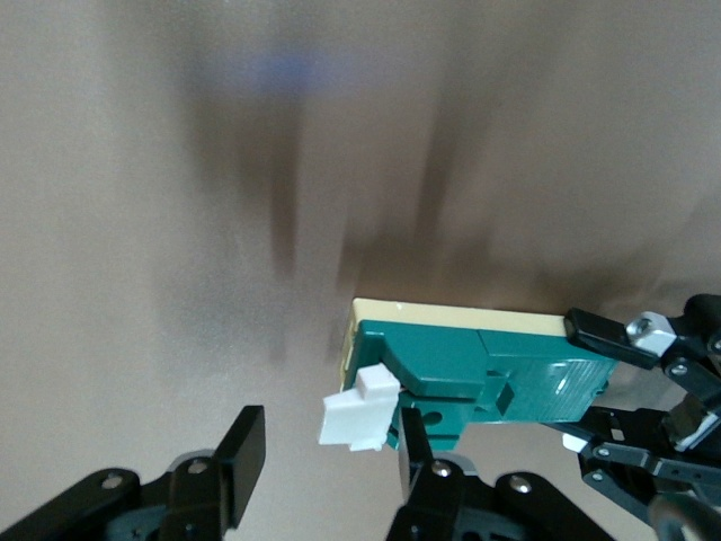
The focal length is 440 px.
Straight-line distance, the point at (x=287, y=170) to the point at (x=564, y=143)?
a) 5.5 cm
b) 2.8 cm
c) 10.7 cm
c
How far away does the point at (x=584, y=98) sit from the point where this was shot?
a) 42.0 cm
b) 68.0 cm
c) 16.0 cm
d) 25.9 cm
c
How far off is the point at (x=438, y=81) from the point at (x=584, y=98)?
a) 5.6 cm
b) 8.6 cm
a
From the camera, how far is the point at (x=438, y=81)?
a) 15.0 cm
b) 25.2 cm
a
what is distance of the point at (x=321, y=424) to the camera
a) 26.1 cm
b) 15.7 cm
b
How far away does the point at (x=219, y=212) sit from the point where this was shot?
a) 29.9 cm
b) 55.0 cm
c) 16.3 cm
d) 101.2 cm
c
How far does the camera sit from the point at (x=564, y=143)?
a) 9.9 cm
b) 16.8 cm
b
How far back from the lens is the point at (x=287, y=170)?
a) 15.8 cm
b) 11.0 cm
a
